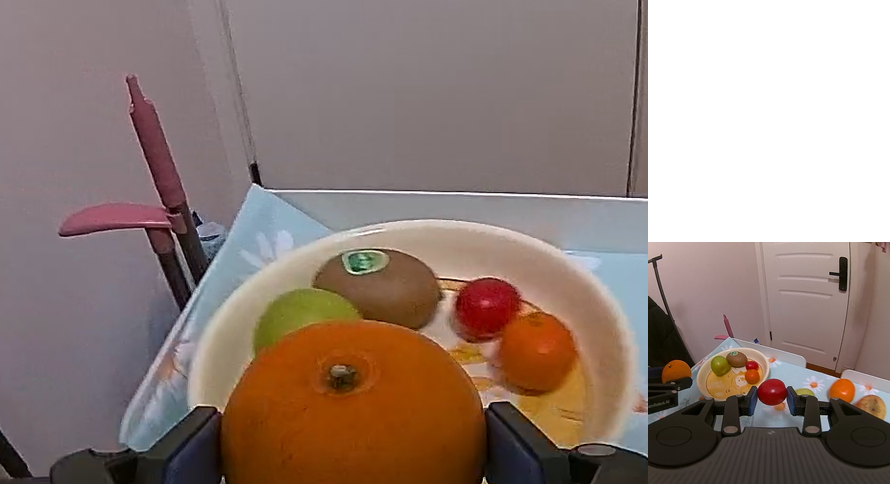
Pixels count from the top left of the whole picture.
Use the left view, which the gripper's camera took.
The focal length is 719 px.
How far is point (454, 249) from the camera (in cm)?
38.6
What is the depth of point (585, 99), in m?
1.243
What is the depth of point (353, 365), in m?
0.135
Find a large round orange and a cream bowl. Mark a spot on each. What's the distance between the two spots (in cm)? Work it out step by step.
Large round orange: at (355, 443), depth ≈ 12.5 cm
Cream bowl: at (605, 324), depth ≈ 31.9 cm
Difference in the image plane ≈ 11.6 cm
Depth difference = 31.9 − 12.5 = 19.4 cm
Distance = √(difference in the image plane² + depth difference²) = √(11.6² + 19.4²) = 22.6 cm
